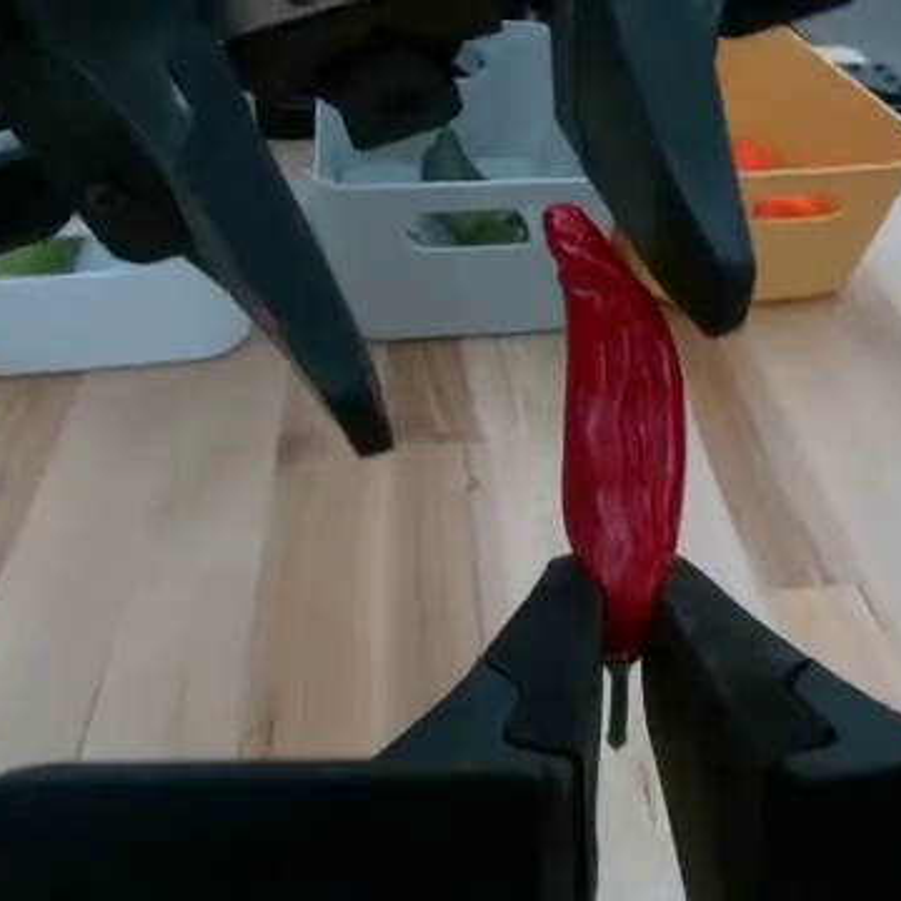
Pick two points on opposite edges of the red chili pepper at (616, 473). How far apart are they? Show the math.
Real size ~ 1.5 cm
Edge pixels: (563, 477), (683, 469)
Size in pixels = sqrt((683 - 563)**2 + (477 - 469)**2) = 120 px
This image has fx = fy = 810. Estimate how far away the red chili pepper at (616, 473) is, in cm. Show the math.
Distance = focal length * real size / size in pixels = 810 * 1.5 / 120 = 10.1 cm
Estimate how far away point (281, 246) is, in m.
0.085
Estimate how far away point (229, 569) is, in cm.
28.4
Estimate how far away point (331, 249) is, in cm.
33.8
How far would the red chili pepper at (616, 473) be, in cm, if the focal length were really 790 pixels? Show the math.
Distance = focal length * real size / size in pixels = 790 * 1.5 / 120 = 9.9 cm
